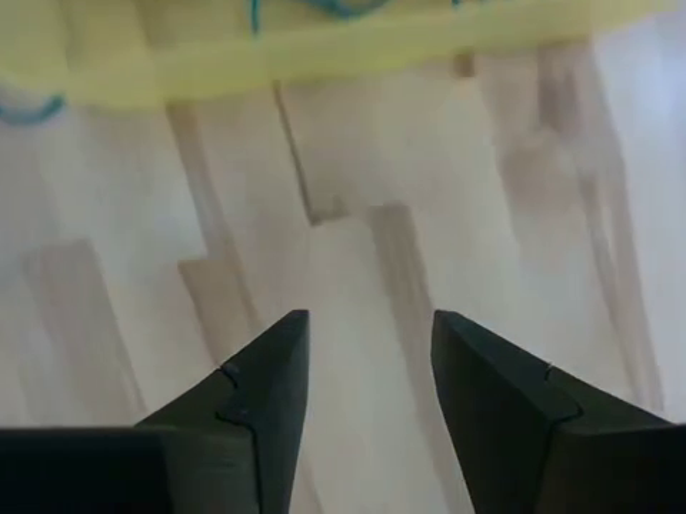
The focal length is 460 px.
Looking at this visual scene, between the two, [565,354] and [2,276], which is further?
[565,354]

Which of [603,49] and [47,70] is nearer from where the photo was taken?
[47,70]

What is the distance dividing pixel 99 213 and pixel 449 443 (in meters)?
0.182

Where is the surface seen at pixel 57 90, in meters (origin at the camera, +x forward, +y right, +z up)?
(0.178, -0.111, 0.065)

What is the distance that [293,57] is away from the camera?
0.622 ft

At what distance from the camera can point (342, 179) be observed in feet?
0.647

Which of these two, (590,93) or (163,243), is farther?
(590,93)

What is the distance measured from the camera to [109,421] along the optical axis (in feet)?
0.628

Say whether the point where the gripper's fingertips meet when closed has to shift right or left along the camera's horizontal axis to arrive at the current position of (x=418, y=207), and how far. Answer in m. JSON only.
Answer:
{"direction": "right", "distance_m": 0.024}

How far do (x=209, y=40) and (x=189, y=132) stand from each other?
0.122ft

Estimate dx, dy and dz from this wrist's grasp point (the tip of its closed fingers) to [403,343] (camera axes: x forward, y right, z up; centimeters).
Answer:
(9.7, 1.8, -2.0)

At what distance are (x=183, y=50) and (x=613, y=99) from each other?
0.189m

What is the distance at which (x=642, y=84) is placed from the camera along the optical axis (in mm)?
213

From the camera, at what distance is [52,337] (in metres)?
0.186

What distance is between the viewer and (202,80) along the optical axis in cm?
18.5

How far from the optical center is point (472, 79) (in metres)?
0.201

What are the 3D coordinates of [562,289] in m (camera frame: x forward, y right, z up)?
(0.215, 0.101, -0.015)

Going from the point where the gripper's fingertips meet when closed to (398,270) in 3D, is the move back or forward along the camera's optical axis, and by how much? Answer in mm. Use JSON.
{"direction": "forward", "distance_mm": 94}

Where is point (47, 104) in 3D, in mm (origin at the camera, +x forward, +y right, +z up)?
(178, -115, 59)

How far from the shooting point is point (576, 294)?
21.7cm

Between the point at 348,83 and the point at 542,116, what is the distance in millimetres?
88

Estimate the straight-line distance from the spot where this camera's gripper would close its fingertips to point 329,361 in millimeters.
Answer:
98

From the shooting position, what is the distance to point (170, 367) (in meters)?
0.193

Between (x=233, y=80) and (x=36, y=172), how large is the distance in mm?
86

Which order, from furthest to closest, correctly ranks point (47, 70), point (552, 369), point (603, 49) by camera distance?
point (603, 49) → point (47, 70) → point (552, 369)

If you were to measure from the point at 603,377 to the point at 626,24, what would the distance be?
162mm

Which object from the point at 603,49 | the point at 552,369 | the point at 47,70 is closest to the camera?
the point at 552,369
